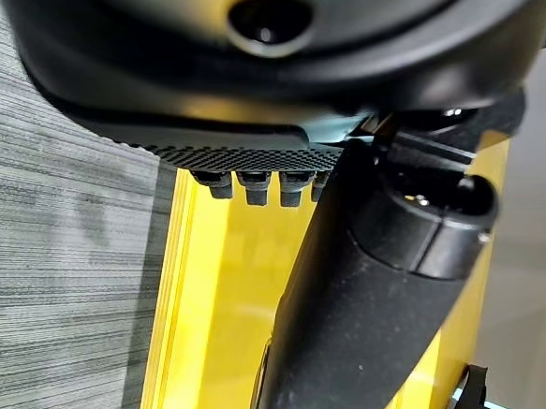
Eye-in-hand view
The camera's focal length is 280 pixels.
As far as I can tell, the spot at pixel (332, 291) is 6.5 cm from the camera.
The picture puts the spot at pixel (34, 171) at a depth of 51.2 cm.
distance from the spot at pixel (315, 243) to the spot at pixel (34, 171) is roughly 61.8 cm
The spot at pixel (488, 215) has a depth from the camera of 5.6 cm.
Relative to the spot at pixel (315, 243), the spot at pixel (165, 359) is further back by 43.0 cm.
The estimated depth of the spot at pixel (66, 225) from the camera is 54.2 cm.
